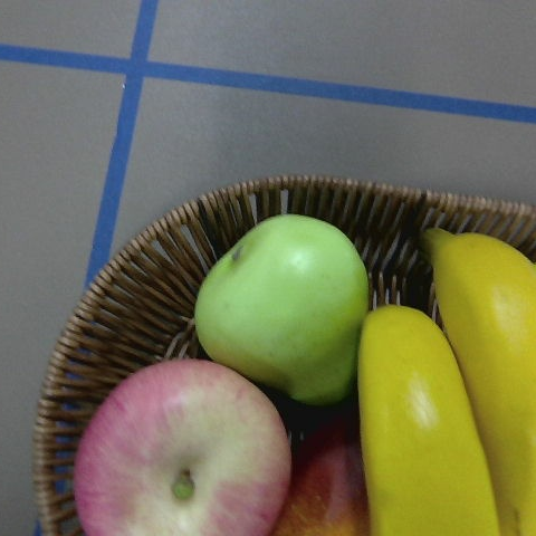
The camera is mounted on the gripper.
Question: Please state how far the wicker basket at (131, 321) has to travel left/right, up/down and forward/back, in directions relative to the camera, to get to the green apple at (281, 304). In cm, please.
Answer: 6.5 centimetres to the right, 1.1 centimetres up and 4.5 centimetres back

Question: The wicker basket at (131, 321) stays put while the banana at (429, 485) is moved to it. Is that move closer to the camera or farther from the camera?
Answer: farther

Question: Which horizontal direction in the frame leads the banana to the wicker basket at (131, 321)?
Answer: left

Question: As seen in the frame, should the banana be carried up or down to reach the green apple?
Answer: up

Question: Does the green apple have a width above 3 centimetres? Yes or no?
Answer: yes

